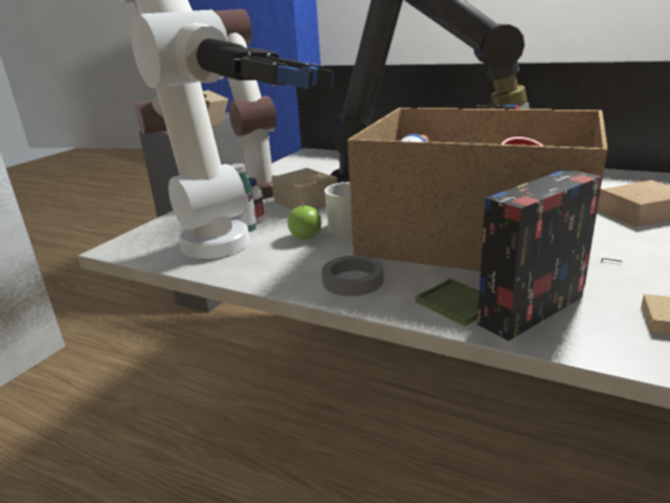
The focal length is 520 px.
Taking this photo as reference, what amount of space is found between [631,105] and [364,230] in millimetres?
826

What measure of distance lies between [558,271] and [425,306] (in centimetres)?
19.6

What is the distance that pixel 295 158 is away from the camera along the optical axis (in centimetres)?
166.7

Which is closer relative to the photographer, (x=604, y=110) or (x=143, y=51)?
(x=143, y=51)

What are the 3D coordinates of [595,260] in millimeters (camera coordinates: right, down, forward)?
(454, 16, 909)

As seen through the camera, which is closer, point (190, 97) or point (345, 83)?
point (190, 97)

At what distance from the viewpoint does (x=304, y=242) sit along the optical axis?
1.056 m

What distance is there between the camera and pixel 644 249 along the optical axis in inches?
36.79

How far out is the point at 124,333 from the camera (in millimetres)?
2035

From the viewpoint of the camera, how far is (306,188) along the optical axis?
1.189 meters

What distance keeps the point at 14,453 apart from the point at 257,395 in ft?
2.304

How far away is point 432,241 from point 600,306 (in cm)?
28.0

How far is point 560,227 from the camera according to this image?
0.697 metres

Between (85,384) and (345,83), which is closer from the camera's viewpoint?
(345,83)

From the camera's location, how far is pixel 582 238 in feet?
2.433

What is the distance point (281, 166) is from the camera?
159.7 centimetres

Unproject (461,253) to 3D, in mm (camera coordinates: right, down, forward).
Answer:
(218, 3, 898)
